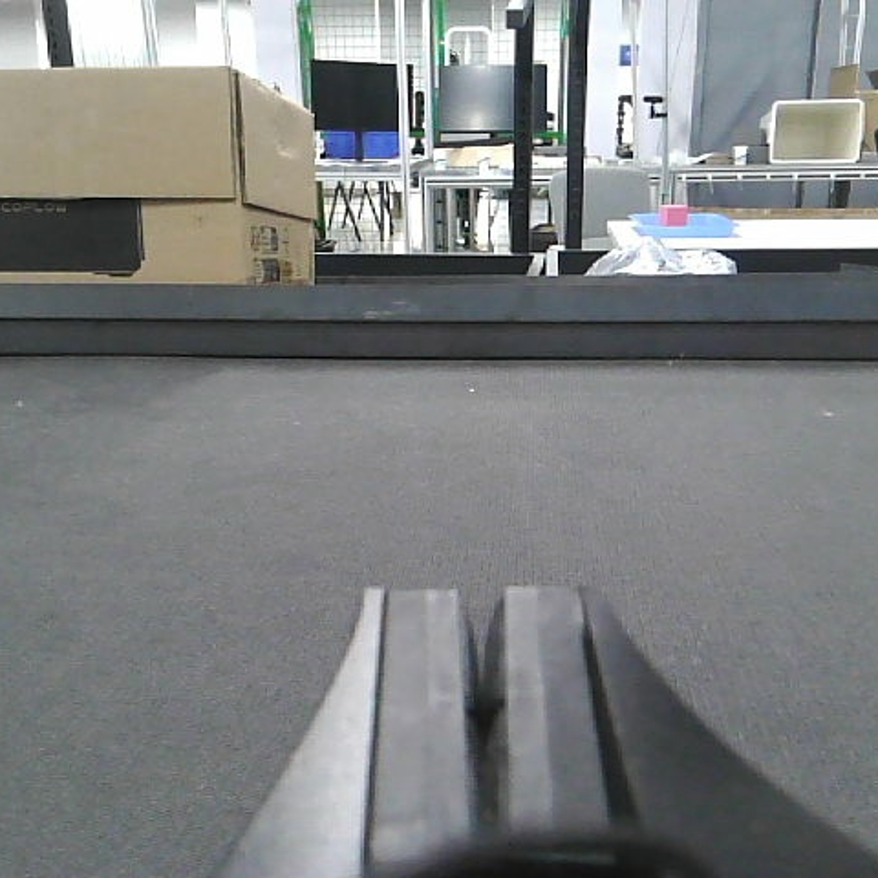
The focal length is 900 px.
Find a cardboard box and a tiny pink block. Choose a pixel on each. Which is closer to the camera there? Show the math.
Cardboard box: pixel (163, 174), depth: about 92.4 cm
Tiny pink block: pixel (672, 214), depth: about 221.3 cm
Compare the depths: 92.4 < 221.3
Answer: cardboard box
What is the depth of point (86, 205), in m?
0.941
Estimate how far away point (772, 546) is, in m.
0.519
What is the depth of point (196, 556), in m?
0.523
